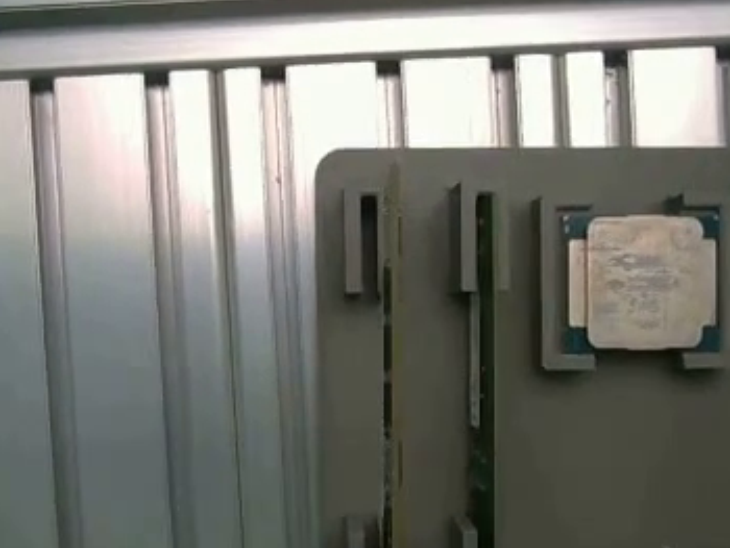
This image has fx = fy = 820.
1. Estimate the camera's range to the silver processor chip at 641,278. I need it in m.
It's roughly 0.267 metres from the lens.
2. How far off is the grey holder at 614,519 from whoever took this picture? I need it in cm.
That's 27.5 centimetres.
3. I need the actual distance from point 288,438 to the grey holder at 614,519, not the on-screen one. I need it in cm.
Just about 11.4 centimetres.
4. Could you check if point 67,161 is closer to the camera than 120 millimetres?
nope
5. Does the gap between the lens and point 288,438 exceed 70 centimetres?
nope
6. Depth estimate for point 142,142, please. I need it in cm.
Maybe 28.3 centimetres.
